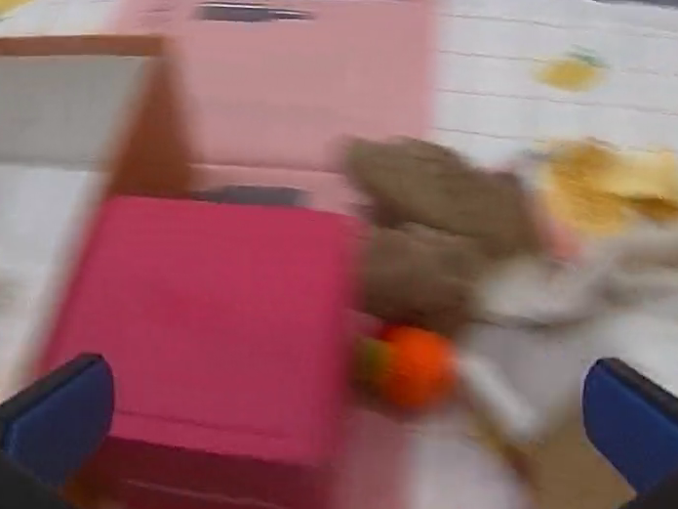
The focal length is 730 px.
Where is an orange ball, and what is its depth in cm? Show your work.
Pixel: (417, 362)
Endpoints: (397, 414), (415, 327)
Span in the image = √((415 - 397)² + (414 - 327)²) = 89 px
True span ≈ 4.7 cm
Distance = focal length × true span / span in the image = 730 × 4.7 / 89 = 38.6 cm
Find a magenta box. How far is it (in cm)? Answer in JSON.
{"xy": [217, 333], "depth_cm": 27.9}
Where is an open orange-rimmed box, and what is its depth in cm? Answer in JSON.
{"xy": [12, 108], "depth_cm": 45.8}
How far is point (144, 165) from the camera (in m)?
0.395
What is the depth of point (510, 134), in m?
0.516
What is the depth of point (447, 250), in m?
0.382
